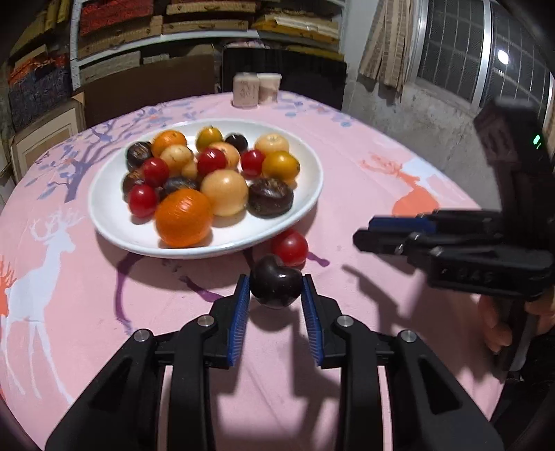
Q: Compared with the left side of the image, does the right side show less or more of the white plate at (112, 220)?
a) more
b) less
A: b)
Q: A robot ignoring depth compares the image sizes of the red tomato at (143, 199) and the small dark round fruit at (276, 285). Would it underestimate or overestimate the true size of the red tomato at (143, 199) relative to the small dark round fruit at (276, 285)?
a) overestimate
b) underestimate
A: b)
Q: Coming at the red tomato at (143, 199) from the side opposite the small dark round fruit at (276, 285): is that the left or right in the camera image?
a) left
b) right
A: a)
